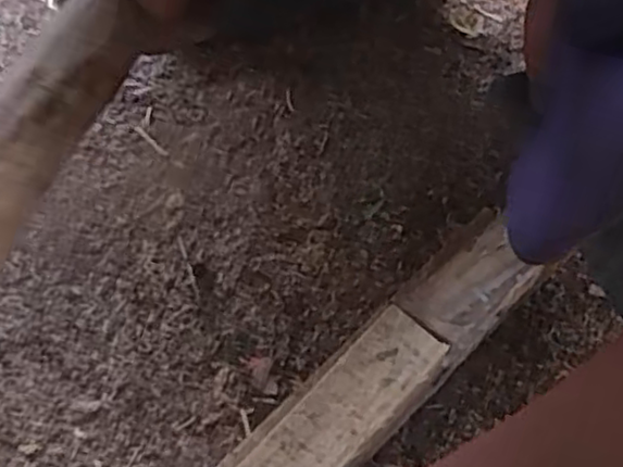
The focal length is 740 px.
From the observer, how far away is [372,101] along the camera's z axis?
59.2 cm

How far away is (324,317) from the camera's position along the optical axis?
48.6cm

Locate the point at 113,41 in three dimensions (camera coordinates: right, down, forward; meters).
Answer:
(-0.052, -0.050, 0.204)

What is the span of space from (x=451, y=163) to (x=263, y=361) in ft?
0.67

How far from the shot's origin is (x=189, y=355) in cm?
47.6

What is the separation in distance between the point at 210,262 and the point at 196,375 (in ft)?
0.27

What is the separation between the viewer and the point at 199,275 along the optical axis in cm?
50.6

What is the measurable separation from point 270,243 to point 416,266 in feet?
0.34

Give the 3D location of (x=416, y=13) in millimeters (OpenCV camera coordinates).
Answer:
(89, -182, 636)

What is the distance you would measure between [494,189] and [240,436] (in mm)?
249

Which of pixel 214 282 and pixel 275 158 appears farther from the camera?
pixel 275 158

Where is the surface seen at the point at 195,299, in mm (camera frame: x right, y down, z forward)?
(-77, 45, 496)

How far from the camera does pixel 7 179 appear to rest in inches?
6.55

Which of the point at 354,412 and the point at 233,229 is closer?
the point at 354,412

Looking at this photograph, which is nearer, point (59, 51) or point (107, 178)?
point (59, 51)

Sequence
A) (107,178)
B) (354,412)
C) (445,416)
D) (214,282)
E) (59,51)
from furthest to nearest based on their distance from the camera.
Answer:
1. (107,178)
2. (214,282)
3. (445,416)
4. (354,412)
5. (59,51)

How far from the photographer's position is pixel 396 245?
20.18 inches

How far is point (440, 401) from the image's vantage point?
17.59 inches

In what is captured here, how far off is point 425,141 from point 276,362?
0.21 meters

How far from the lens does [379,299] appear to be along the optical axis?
1.618ft

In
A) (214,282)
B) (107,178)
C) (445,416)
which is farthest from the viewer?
(107,178)

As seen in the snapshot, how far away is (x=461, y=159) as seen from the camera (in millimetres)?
547

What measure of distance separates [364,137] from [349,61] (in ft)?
0.26
